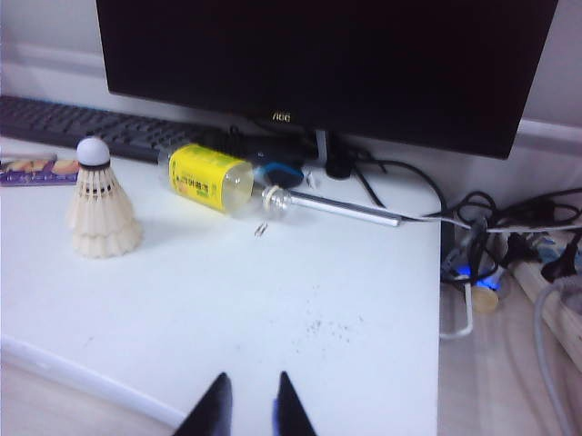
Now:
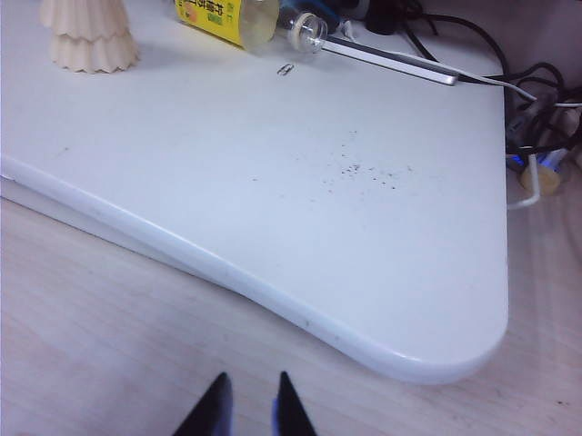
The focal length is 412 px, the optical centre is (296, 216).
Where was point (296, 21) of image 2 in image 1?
[266, 194]
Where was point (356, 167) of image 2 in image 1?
[318, 323]
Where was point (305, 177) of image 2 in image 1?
[277, 339]
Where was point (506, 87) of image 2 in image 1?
[443, 222]
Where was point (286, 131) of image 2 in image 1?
[262, 294]
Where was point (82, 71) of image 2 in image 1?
[98, 257]
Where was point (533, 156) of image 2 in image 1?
[468, 285]
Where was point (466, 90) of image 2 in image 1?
[408, 230]
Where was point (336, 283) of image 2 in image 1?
out of view
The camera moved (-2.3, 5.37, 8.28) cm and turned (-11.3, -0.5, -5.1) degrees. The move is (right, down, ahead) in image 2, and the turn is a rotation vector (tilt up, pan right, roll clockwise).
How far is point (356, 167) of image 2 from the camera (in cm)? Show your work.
Same point in image 1: (318, 323)
Lens distortion: small
Corrected for the turn = (318, 323) rotated by (11.3, 0.5, 5.1) degrees = (315, 241)
Disparity in y = 241 - 167 = 74 px
Pixels from centre = 241 - 216 = 25 px
Depth = (focal length * move down - pixels from centre * move ahead) / disparity = (412 * 5.37 - 25 * 8.28) / 74 = (2212.44 - 207) / 74 = 2005.44 / 74 = 27.1 cm
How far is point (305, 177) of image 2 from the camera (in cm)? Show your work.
Same point in image 1: (277, 339)
Lens distortion: small
Corrected for the turn = (277, 339) rotated by (11.3, 0.5, 5.1) degrees = (274, 253)
Disparity in y = 253 - 177 = 76 px
Pixels from centre = 253 - 216 = 37 px
Depth = (focal length * move down - pixels from centre * move ahead) / disparity = (412 * 5.37 - 37 * 8.28) / 76 = (2212.44 - 306.36) / 76 = 1906.08 / 76 = 25.1 cm
